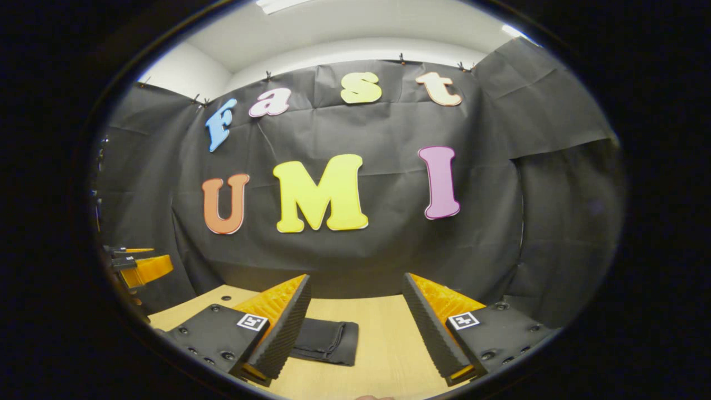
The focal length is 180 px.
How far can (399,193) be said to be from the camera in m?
0.669

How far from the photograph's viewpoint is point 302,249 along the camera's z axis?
0.678 meters

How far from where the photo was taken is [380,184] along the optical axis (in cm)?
67.7

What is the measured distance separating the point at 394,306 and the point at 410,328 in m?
0.163

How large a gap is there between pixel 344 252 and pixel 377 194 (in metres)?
0.286

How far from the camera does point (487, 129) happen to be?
0.638 meters

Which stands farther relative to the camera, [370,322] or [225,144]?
[225,144]

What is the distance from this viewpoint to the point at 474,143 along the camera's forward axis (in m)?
0.648

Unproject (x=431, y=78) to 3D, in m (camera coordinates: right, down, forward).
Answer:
(0.419, -0.770, 0.710)

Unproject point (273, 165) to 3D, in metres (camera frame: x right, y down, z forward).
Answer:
(-0.349, -0.168, 0.699)

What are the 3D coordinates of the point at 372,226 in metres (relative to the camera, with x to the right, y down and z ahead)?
(0.066, 0.114, 0.671)

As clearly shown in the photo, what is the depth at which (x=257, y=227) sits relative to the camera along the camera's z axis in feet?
2.262

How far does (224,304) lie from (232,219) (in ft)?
1.795

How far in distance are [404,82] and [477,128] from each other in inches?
18.36

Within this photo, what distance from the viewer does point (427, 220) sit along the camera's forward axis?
66.3cm

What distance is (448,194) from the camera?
64.7cm

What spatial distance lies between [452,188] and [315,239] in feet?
1.952

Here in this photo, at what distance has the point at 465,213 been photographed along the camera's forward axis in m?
0.662

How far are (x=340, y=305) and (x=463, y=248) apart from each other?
641 mm
